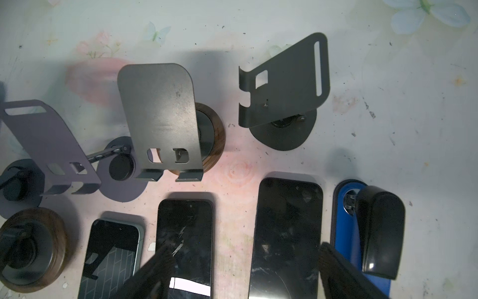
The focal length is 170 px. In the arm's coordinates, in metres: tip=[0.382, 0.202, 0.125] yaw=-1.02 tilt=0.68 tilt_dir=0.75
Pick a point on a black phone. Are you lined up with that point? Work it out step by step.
Black phone: at (185, 232)
Where the gripper would land if lowered vertically: (255, 221)
Offset right in the image ~ -0.085 m
Offset up in the image ~ -0.014 m
Image right, in the arm's axes = (cos(yaw), sin(yaw)) = (cos(-1.02), sin(-1.02)) = (0.523, -0.852)
Image up, in the arm's axes = (-sin(yaw), cos(yaw)) = (0.852, 0.523)
Move = offset right * image right + offset up * image up = -0.085 * (0.523, -0.852) + (-0.014) * (0.852, 0.523) = (-0.056, 0.065) m
Target = tip + move = (0.382, 0.202) + (-0.056, 0.065) = (0.326, 0.267) m
Distance to move = sqrt((-0.056)**2 + 0.065**2) = 0.086 m
Lined up (within 0.02 m)? 0.086 >= 0.02, so no
